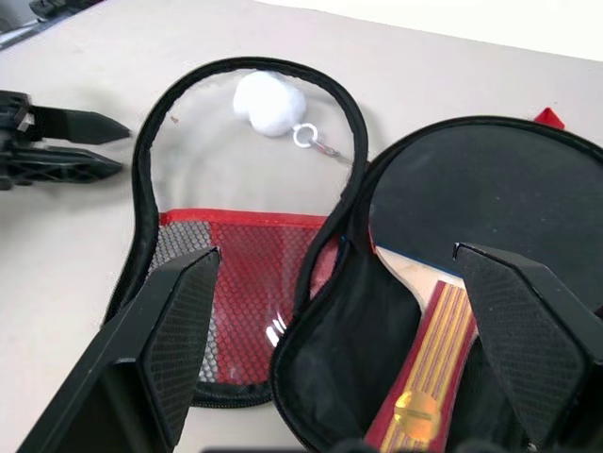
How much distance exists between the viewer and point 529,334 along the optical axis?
7.2 centimetres

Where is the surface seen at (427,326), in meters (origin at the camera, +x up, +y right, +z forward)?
(-0.053, 0.069, 0.197)

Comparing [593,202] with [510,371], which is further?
[593,202]

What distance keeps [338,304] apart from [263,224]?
0.074 meters

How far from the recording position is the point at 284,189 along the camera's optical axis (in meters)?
0.282

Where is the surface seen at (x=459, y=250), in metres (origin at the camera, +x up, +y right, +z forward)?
(-0.007, 0.047, 0.107)

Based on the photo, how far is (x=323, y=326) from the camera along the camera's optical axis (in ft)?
0.670

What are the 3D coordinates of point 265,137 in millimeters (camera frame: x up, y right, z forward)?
(76, -27, 320)

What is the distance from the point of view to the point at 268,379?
0.200 meters

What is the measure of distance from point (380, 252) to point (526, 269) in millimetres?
153

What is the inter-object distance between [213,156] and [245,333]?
6.47 inches

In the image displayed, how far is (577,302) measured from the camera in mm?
69

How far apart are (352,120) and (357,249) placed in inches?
4.64

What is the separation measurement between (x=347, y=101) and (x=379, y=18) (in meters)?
0.186

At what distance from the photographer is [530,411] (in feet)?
0.235

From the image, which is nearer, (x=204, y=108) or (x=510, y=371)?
(x=510, y=371)

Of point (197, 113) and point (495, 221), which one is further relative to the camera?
point (197, 113)

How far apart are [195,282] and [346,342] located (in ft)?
0.441

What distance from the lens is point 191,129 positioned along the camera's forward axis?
0.341 meters

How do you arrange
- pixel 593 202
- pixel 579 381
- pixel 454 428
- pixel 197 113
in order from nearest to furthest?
pixel 579 381
pixel 454 428
pixel 593 202
pixel 197 113

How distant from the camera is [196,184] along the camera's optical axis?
298 millimetres

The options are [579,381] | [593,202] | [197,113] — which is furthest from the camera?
[197,113]

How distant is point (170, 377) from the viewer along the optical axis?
70 mm
